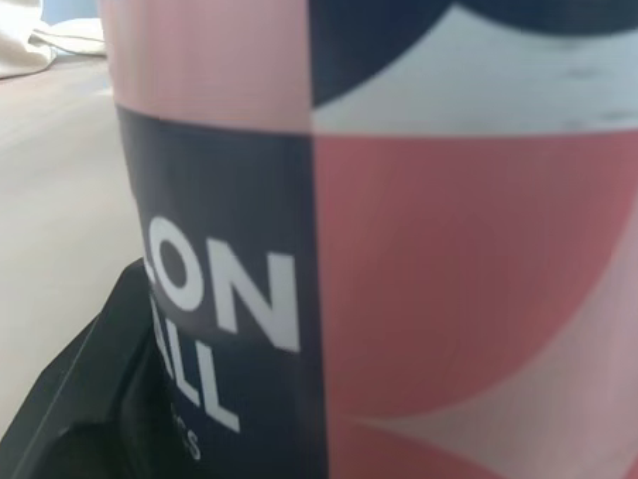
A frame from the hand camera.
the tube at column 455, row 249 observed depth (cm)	4.5
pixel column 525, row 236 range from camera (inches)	1.7
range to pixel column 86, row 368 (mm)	63
